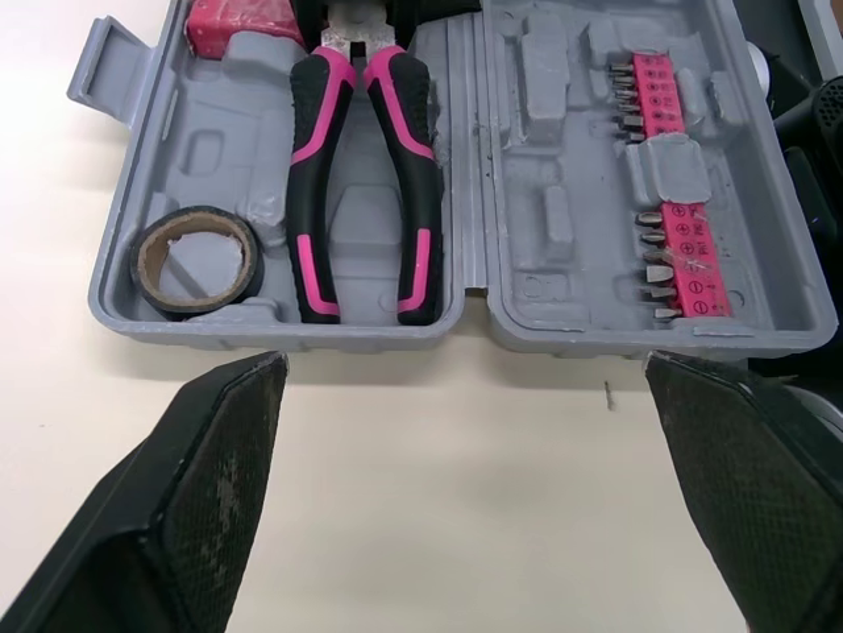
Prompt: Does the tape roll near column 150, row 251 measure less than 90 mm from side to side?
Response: yes

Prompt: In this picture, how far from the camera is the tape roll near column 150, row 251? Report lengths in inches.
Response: about 6.9 in

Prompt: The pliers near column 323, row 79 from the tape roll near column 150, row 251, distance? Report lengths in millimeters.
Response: about 83 mm

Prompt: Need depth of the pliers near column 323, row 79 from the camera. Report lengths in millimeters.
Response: about 178 mm

